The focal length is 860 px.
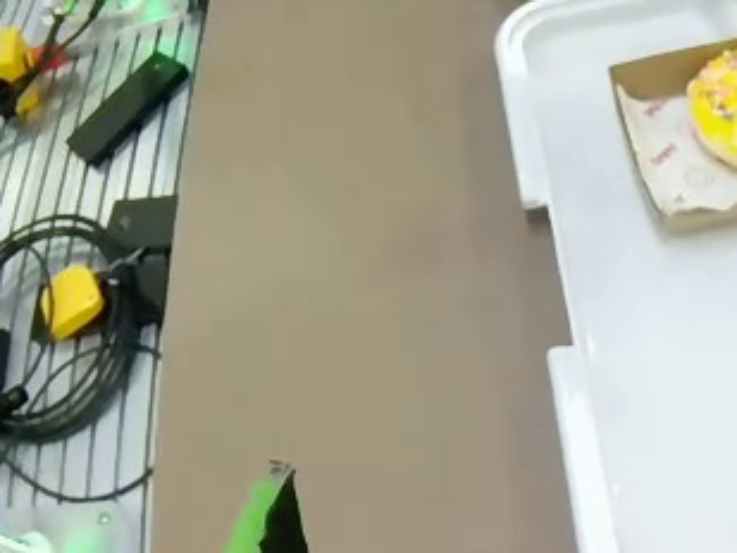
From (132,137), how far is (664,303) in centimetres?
64.3

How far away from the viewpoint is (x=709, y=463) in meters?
0.420

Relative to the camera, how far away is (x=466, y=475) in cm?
47.0

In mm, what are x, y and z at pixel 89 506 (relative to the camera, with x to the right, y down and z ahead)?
(-243, 195, 701)

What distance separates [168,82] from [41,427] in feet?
1.324

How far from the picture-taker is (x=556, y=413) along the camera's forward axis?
45.0cm

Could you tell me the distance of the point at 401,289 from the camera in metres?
0.544

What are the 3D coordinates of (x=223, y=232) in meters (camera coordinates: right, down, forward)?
(-0.104, -0.031, 0.612)

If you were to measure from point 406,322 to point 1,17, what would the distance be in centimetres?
92.4

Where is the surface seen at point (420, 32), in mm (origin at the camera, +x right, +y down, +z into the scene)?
(38, -190, 658)

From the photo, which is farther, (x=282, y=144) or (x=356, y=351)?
(x=282, y=144)

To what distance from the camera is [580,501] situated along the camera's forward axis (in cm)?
41.9

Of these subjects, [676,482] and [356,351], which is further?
[356,351]

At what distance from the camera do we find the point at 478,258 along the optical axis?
538mm

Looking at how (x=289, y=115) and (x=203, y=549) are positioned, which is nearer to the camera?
(x=203, y=549)

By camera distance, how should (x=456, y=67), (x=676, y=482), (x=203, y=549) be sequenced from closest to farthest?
(x=676, y=482) → (x=203, y=549) → (x=456, y=67)

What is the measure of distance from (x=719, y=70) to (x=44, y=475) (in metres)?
0.641

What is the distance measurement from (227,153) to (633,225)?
0.311 meters

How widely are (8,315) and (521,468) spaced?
59.4cm

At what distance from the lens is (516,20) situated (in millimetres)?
596

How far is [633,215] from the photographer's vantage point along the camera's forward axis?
1.672 ft

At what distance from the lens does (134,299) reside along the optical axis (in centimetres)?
77.5

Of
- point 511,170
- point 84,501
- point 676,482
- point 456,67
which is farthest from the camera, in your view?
point 84,501
